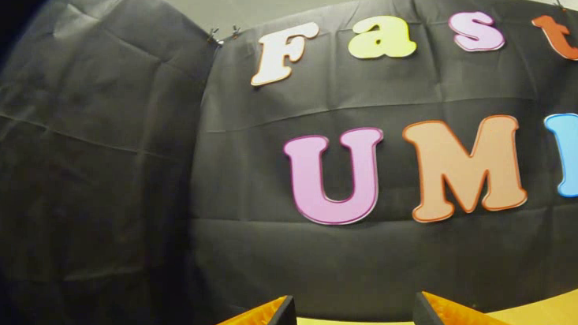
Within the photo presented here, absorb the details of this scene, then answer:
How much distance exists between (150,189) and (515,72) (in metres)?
1.21

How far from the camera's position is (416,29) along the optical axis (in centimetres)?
66.3

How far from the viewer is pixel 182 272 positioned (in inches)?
29.94

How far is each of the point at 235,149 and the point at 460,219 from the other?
0.76 meters

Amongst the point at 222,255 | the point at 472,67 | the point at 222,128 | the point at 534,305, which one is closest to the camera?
the point at 534,305

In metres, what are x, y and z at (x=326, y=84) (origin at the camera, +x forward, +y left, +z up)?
(0.769, -0.109, 0.287)

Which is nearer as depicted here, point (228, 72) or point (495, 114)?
point (495, 114)

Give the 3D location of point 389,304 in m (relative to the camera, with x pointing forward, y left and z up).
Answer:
(0.534, -0.248, -0.439)

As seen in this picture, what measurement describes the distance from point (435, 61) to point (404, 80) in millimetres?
131

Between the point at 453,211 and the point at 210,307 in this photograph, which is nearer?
the point at 453,211

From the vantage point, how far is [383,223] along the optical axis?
588mm

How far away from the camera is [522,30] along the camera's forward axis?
0.46 meters

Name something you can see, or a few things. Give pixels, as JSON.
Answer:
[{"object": "light yellow wooden tabletop", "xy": [564, 312]}]

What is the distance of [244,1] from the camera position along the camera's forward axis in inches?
58.77

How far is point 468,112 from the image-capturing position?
535mm

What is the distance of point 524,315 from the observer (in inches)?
11.11

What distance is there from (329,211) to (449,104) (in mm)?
482

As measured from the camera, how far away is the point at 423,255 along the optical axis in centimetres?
52.2
